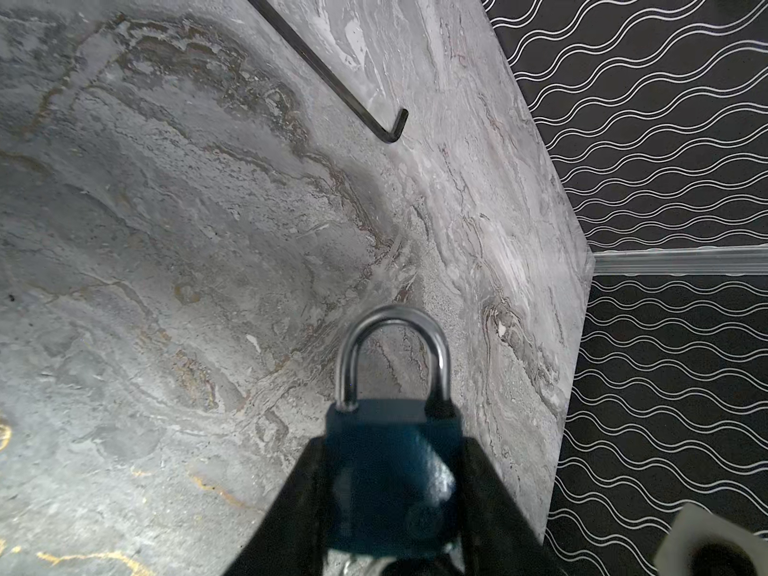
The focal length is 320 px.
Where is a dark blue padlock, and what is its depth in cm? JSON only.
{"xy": [391, 442], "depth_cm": 8.2}
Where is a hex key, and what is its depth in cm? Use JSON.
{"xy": [353, 102], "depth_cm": 27.0}
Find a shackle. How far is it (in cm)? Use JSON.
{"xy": [391, 315], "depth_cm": 8.8}
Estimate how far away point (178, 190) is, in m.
0.190
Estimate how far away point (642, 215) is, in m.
0.627
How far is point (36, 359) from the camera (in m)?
0.152
